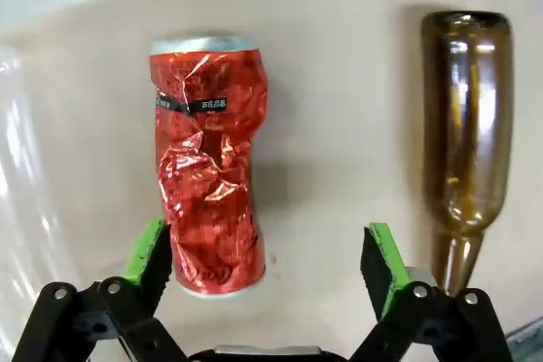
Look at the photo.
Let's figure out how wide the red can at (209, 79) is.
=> 4.4 cm
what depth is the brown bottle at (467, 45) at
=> 14.6 cm
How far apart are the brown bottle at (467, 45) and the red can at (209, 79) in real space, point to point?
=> 12.8 cm
